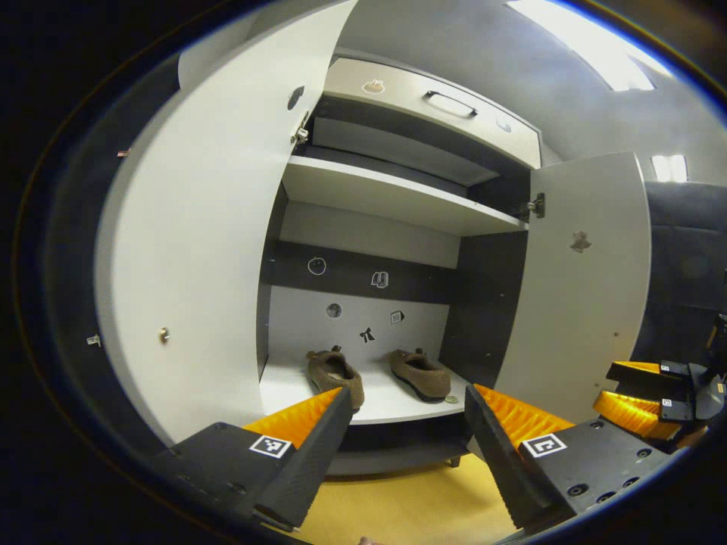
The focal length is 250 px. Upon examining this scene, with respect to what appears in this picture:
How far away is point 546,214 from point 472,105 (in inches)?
13.02

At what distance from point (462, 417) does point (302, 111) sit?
800mm

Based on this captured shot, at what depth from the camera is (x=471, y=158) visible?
48.2 centimetres

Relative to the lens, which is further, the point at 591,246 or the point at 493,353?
the point at 493,353

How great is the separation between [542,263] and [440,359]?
0.458 meters

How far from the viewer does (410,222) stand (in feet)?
2.036

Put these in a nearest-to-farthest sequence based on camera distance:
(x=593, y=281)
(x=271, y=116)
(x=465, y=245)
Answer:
1. (x=271, y=116)
2. (x=593, y=281)
3. (x=465, y=245)

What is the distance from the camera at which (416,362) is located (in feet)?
1.739

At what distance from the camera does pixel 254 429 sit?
0.084m

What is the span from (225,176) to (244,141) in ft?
0.119

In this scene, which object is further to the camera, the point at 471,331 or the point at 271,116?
the point at 471,331

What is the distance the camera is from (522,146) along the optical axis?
41.0cm

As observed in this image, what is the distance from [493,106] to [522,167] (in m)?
0.200

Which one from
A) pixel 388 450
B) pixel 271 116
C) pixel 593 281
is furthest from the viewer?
pixel 388 450

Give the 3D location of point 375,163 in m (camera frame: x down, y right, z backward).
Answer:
(-0.348, 0.021, -0.618)

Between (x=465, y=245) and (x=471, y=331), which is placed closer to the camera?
(x=471, y=331)

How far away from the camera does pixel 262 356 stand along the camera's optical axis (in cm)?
46.2

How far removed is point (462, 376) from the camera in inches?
21.73

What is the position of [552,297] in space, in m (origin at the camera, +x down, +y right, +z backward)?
(0.050, 0.328, -0.329)

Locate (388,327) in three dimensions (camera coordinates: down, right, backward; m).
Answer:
(0.170, 0.064, -0.643)

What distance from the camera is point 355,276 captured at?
2.022 feet

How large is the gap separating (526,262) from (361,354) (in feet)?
1.620

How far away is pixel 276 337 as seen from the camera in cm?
57.8
